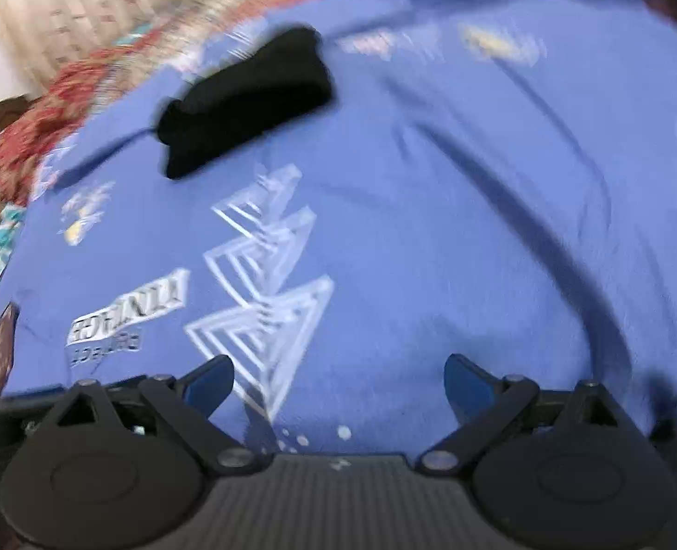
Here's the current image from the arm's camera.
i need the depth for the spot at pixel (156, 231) ~27.4cm
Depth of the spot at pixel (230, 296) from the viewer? ~19.1cm
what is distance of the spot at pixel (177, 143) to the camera ~29.7cm
